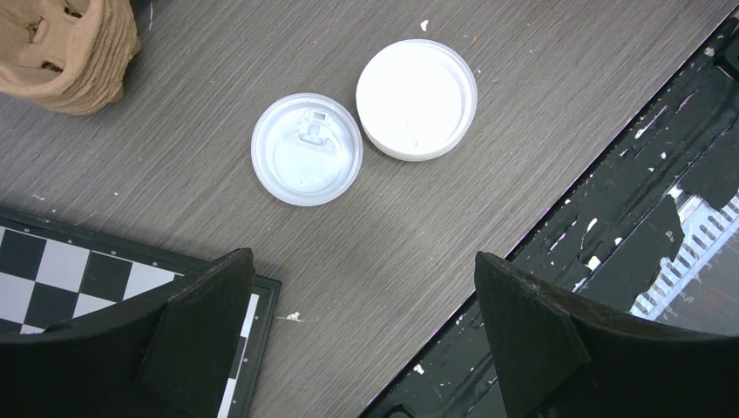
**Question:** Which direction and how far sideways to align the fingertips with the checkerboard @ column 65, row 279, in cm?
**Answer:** 24.5 cm left, approximately.

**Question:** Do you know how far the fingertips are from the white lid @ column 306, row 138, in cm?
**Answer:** The fingertips are 19.6 cm from the white lid @ column 306, row 138.

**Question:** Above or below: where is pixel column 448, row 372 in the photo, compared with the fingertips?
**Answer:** In the photo, pixel column 448, row 372 is below the fingertips.

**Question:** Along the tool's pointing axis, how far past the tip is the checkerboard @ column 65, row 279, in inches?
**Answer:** Something like 2.8 in.

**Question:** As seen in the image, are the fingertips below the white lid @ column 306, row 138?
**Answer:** Yes.

